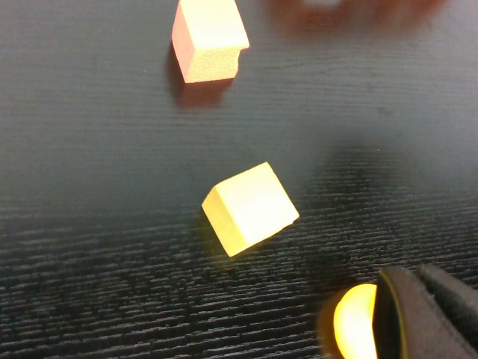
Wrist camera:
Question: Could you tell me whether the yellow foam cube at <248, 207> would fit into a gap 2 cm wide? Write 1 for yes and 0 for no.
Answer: 0

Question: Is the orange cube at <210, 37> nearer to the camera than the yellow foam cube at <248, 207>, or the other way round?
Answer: yellow foam cube

